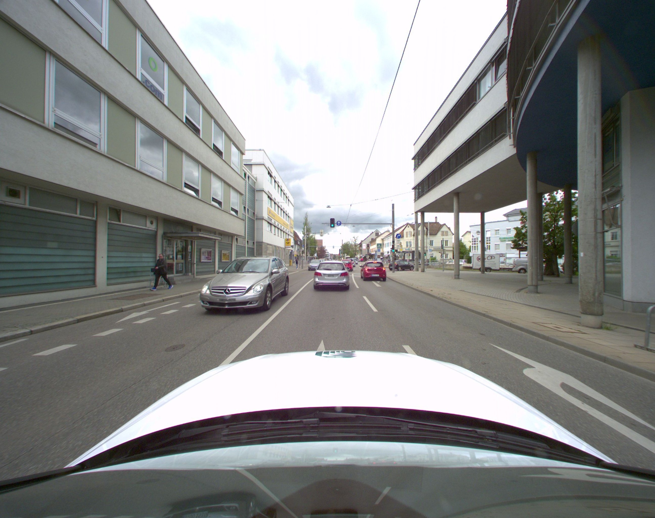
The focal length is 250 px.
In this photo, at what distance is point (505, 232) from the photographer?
54.6m

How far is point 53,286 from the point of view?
848 cm

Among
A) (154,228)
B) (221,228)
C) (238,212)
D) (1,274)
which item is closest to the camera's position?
(1,274)

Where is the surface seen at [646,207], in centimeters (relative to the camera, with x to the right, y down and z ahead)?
(998, -156, 779)

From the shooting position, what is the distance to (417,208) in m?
27.3

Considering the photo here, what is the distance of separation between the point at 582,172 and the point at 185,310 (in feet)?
37.4

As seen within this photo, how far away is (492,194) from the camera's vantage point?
20.4 metres

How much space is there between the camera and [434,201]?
2305 centimetres

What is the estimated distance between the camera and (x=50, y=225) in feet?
27.2

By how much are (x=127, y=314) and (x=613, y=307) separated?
1577 cm

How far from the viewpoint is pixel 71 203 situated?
1002 centimetres

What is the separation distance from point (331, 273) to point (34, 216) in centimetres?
1045

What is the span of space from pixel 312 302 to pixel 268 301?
1.70m

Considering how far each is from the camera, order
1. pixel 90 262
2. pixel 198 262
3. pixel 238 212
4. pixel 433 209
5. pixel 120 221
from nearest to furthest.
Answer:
pixel 90 262 < pixel 120 221 < pixel 198 262 < pixel 238 212 < pixel 433 209

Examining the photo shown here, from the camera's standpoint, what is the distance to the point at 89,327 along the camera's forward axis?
574cm

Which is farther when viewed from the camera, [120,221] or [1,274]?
[120,221]

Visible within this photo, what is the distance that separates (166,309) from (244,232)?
677 inches

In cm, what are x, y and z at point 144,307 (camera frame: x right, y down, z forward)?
(-621, 164, 814)

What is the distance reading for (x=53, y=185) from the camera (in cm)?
783

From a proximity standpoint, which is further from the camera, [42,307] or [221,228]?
[221,228]

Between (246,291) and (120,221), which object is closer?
(246,291)

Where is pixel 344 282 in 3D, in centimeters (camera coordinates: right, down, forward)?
(56, 114, 1149)

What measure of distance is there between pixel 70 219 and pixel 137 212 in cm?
323
